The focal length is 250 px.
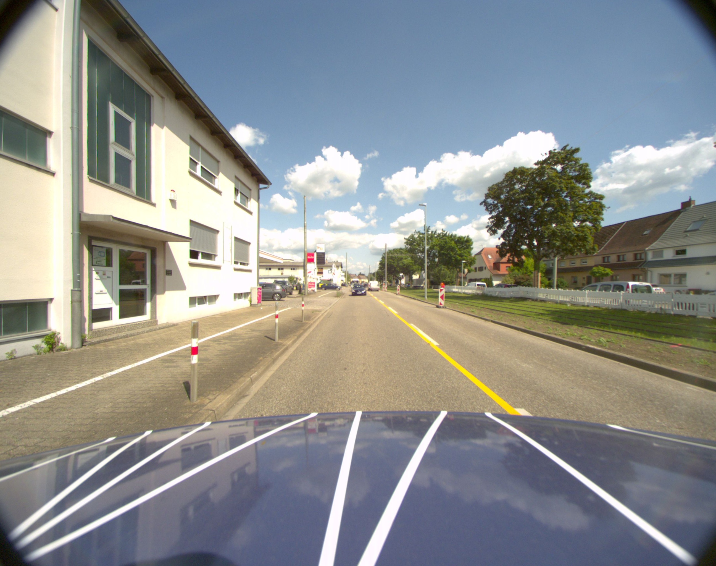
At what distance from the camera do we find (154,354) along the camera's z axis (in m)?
5.33

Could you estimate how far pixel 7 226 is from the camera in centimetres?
424

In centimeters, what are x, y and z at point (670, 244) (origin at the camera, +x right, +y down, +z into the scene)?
(3351, -445, 2711)

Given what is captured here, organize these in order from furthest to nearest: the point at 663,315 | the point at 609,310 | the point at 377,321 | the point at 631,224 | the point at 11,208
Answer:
the point at 631,224
the point at 609,310
the point at 663,315
the point at 377,321
the point at 11,208

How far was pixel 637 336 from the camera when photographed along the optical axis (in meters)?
8.04

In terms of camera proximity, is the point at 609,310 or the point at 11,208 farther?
the point at 609,310

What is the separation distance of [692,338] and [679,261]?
29109mm

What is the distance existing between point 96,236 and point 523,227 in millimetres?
27747

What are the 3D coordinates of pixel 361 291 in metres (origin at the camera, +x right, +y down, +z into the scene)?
(0.28, 0.71, 29.44)

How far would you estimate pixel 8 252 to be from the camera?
4270 mm

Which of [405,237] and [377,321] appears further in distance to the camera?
[405,237]

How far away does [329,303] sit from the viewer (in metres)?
19.8

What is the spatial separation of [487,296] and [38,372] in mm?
30172

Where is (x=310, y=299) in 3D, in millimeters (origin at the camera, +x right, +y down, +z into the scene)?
(-4355, 1262, 22631)

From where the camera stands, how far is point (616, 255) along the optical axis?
32.4m

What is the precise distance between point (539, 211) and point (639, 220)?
26.6m

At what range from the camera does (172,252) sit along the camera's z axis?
26.4 feet

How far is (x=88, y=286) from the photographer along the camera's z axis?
5.68 metres

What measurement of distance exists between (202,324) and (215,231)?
3.93m

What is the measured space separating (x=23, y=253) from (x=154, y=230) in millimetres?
3089

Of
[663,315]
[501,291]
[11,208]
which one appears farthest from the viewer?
[501,291]

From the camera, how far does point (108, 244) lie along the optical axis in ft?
19.7

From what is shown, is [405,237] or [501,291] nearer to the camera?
[501,291]
